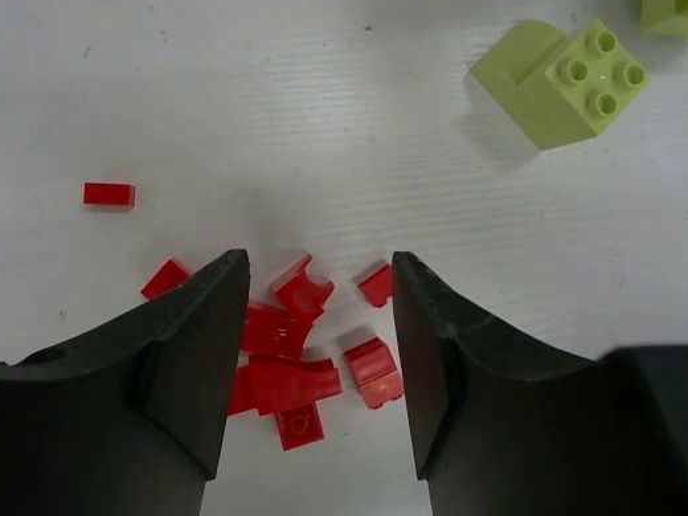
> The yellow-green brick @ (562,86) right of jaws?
Yes
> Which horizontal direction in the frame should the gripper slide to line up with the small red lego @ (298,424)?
Left
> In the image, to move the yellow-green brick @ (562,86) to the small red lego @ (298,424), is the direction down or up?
Down
